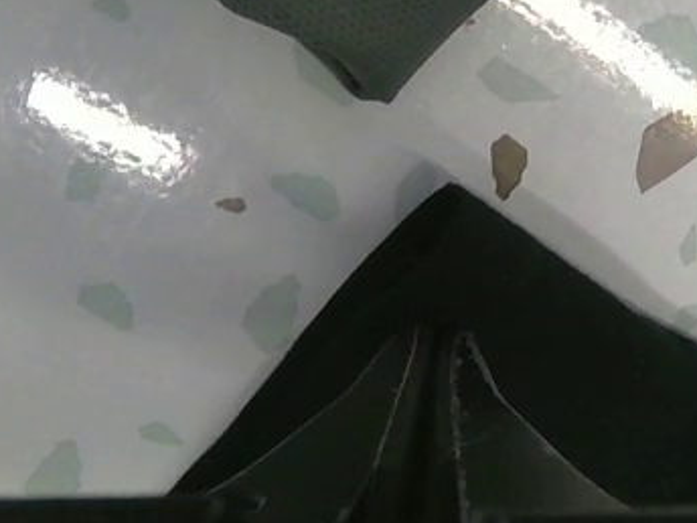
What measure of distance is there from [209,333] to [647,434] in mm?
94

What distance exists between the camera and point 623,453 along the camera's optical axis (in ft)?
0.546

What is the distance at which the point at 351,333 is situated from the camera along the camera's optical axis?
158 mm

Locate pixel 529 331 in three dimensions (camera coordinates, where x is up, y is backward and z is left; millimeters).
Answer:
(-14, -157, -36)

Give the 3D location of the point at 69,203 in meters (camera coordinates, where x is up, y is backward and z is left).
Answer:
(0.011, -0.152, 0.050)

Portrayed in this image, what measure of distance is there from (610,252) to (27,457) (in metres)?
0.125

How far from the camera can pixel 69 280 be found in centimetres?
15.8

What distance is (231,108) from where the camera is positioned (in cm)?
14.5

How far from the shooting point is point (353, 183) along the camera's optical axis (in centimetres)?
15.0

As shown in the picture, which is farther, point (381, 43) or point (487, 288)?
point (487, 288)

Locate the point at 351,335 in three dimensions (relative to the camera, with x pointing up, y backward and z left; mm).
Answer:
(-14, -158, -1)

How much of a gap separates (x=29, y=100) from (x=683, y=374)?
5.36 inches

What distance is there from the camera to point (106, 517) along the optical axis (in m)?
0.036

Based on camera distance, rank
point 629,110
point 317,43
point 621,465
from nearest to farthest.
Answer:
point 317,43 → point 629,110 → point 621,465

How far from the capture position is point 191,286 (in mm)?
158

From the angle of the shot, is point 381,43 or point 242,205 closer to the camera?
point 381,43

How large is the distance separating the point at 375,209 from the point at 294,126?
0.86 inches

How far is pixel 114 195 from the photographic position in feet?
0.497

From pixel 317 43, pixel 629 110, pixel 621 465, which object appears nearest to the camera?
pixel 317 43

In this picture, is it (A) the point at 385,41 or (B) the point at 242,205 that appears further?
(B) the point at 242,205

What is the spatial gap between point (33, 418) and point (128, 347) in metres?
0.025

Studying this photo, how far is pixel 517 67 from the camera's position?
14.1cm

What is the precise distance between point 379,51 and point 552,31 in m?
0.037
